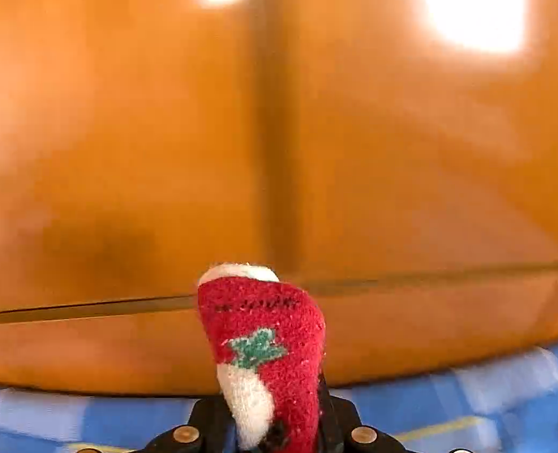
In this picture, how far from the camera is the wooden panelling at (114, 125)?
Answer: approximately 19.3cm
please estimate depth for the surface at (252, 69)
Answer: approximately 18.5cm
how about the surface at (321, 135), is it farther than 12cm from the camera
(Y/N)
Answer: Y
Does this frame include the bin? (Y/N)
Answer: N
